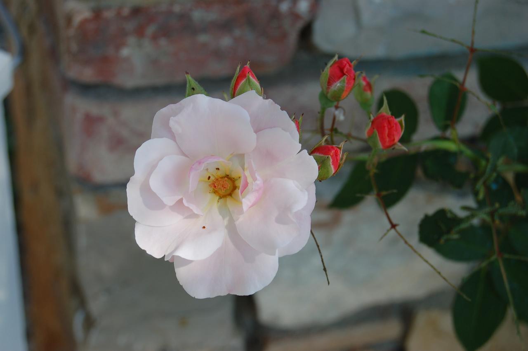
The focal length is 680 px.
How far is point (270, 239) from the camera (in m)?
0.22
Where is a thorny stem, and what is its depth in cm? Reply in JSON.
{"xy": [401, 237], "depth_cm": 24.4}
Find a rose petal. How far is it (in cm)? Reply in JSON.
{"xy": [227, 269], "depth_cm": 22.7}
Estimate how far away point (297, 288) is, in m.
0.41
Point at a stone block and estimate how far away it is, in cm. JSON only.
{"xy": [360, 260], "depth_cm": 40.4}
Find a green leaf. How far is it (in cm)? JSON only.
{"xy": [477, 311], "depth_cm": 31.3}
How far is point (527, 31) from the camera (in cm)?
36.0
